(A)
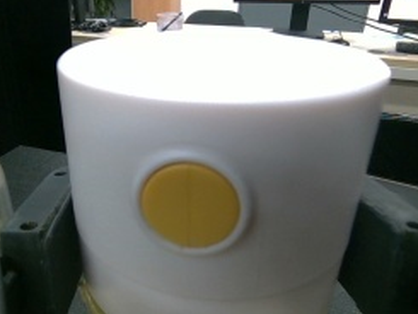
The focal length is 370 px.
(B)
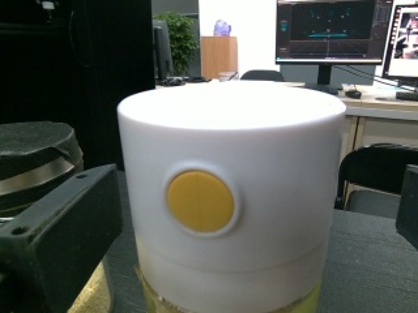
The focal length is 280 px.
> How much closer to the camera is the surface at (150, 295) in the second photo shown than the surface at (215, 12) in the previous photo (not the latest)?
2.287 m
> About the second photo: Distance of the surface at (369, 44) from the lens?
~1.440 m
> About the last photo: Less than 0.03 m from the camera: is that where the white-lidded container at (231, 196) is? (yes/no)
no
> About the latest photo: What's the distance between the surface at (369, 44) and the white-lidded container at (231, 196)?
~1.735 m
